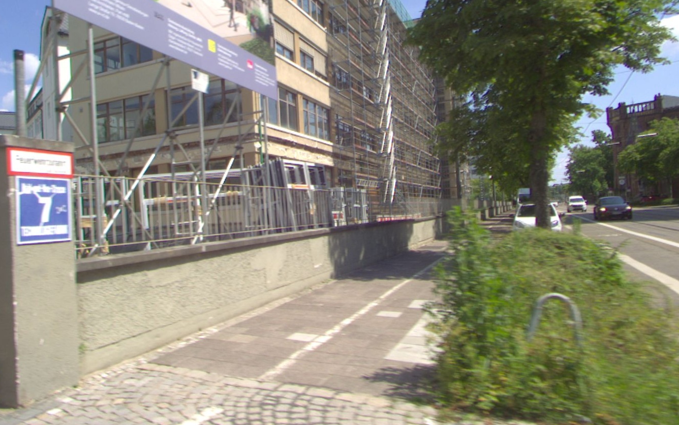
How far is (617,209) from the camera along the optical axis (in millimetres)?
33872

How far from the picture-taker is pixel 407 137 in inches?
2401

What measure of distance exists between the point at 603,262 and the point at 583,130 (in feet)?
97.7

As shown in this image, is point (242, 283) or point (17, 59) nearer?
point (17, 59)

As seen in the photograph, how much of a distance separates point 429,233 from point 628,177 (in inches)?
2972

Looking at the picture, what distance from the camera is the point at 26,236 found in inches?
140

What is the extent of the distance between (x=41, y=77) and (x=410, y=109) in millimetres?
52528

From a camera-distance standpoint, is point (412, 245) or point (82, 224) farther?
point (412, 245)

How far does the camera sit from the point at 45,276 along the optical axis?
371 cm

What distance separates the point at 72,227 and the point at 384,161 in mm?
44499

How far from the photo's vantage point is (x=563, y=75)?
12078 mm

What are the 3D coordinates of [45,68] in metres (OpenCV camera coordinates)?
(-3.39, -1.59, 5.40)

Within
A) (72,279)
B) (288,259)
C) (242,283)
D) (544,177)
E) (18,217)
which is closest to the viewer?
(18,217)

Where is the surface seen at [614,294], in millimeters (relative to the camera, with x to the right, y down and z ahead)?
(3311, 953, 6488)

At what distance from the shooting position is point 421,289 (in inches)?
342

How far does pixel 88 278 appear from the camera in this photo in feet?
13.9

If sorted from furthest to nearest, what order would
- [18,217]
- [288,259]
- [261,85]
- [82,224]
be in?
1. [261,85]
2. [288,259]
3. [82,224]
4. [18,217]

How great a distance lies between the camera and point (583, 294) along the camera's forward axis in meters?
6.59

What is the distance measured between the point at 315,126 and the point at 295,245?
26.8 meters

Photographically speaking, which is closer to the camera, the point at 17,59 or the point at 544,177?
the point at 17,59

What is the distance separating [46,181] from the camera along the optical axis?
375 cm

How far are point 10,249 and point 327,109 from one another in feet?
110

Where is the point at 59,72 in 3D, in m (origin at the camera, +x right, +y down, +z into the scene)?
(-3.13, -1.50, 5.25)
